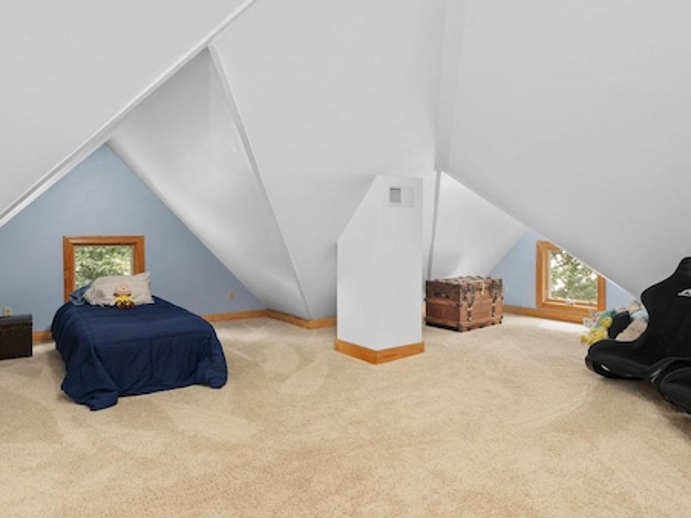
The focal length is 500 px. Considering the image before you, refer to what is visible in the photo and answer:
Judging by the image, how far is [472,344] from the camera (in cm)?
572

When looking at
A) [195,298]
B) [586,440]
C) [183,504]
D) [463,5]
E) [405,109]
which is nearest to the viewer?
[183,504]

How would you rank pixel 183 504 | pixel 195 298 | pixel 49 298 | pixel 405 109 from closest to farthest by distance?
pixel 183 504 → pixel 405 109 → pixel 49 298 → pixel 195 298

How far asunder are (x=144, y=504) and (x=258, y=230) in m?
3.33

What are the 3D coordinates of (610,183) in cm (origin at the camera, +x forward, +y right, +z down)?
(409, 208, -60)

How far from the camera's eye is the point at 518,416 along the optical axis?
11.5 ft

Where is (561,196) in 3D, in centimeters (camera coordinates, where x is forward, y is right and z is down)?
(456, 190, -55)

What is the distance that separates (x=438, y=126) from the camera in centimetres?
500

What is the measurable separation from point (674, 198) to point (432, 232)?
2898 millimetres

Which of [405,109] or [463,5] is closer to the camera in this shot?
[463,5]

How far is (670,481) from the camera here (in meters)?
2.64

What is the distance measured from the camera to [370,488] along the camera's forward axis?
8.15 ft

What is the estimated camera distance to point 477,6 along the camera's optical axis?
3.66m

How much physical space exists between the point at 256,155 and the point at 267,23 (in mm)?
1139

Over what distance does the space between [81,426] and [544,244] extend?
20.8ft

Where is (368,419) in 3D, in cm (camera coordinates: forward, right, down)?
(341, 15, 107)

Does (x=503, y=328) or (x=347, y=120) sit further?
(x=503, y=328)

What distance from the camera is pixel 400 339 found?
16.7ft

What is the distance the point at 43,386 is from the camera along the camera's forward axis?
157 inches

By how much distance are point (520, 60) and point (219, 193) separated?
3.06 metres

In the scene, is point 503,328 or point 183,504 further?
point 503,328

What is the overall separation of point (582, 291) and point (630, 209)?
3291 mm

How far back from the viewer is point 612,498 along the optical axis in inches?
96.6
